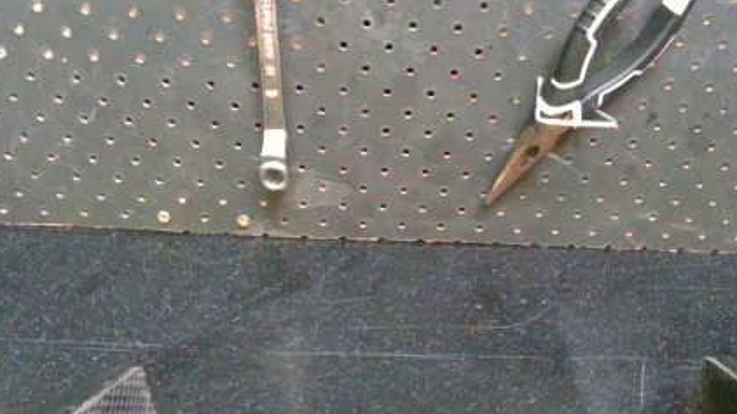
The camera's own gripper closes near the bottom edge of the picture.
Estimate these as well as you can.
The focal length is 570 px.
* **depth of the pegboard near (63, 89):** 335 millimeters.
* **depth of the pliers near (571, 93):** 330 millimeters.
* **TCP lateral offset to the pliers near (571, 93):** Right 86 millimeters.
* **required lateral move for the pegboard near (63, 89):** Left.
